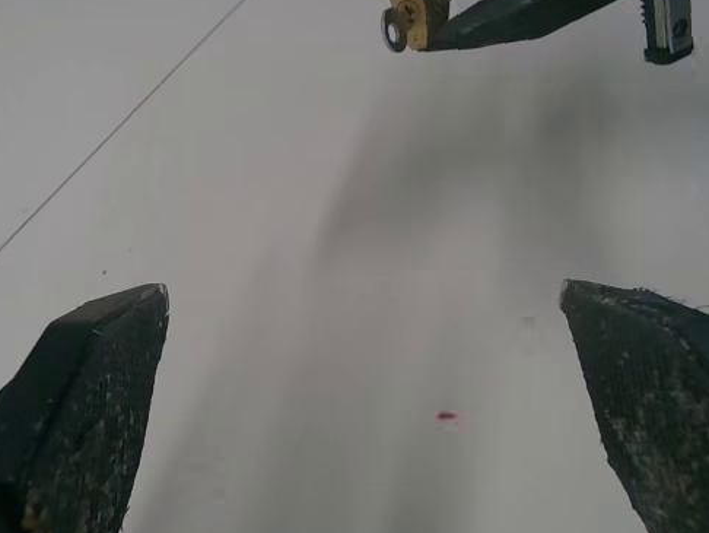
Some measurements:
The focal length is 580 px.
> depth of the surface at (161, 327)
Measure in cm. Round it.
10 cm
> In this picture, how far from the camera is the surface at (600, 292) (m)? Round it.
0.09 m
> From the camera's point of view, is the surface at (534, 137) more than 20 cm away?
yep
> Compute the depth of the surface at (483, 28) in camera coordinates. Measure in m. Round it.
0.18 m
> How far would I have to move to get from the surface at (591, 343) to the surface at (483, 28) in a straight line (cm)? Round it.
13 cm
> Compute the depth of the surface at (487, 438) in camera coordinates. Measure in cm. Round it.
20 cm
